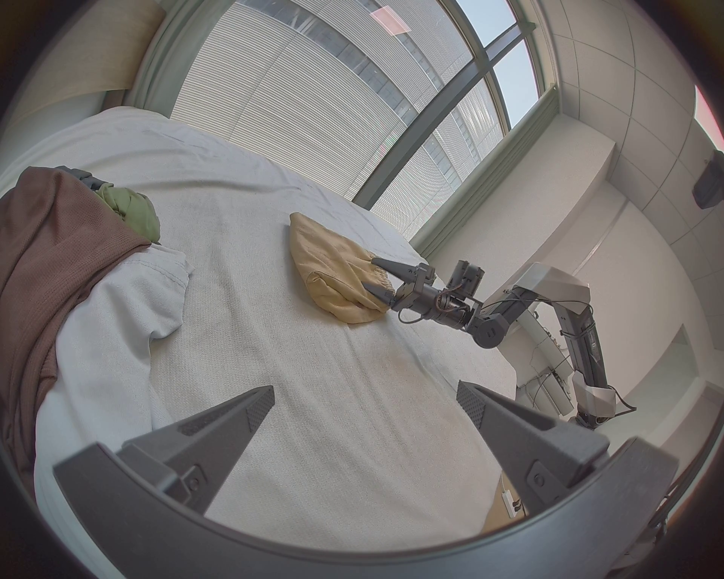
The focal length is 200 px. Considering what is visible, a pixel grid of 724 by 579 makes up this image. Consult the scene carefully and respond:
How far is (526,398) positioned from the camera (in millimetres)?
1714

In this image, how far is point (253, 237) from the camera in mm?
324

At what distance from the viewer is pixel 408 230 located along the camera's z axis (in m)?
1.850

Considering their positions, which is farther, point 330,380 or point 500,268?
point 500,268

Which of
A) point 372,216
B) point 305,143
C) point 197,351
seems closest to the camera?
point 197,351

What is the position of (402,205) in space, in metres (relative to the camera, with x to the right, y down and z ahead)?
(0.354, -0.738, 1.601)

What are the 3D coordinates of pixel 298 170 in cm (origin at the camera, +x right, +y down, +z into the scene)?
(-39.8, -75.1, 108.5)

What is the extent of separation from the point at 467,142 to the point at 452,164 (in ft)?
0.841

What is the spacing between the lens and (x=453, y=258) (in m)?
2.000

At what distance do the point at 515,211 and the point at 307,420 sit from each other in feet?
7.742

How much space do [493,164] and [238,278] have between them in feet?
7.328

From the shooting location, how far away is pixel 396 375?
31.5cm

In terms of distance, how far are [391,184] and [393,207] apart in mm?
215

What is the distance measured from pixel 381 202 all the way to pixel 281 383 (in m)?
1.562

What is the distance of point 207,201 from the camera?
30.0 cm

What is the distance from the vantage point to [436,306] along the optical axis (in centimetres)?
34.2

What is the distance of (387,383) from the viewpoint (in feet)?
0.947

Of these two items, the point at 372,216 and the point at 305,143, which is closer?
the point at 305,143

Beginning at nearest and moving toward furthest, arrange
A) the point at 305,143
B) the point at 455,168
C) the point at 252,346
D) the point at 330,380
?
the point at 252,346
the point at 330,380
the point at 305,143
the point at 455,168

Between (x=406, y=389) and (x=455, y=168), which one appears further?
(x=455, y=168)

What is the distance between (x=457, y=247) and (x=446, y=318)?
191.8 cm

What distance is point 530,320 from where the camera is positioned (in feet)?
5.771

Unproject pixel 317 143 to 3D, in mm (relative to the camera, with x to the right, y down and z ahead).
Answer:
(-272, -899, 1012)
